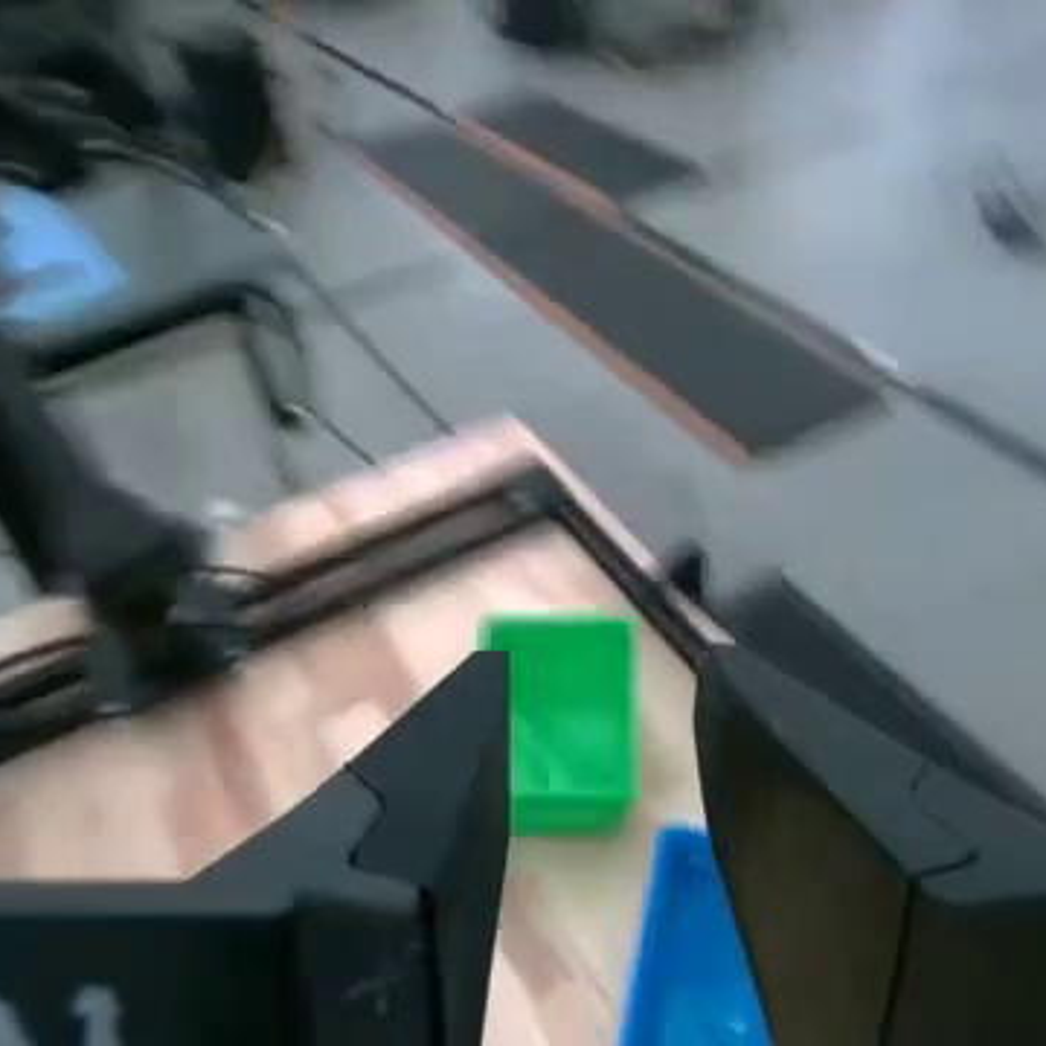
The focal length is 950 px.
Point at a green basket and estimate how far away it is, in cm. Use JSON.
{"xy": [570, 652], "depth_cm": 69.2}
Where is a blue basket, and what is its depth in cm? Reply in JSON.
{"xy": [692, 1006], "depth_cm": 54.1}
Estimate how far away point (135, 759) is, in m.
0.741
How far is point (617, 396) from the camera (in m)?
2.588
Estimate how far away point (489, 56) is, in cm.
500.8
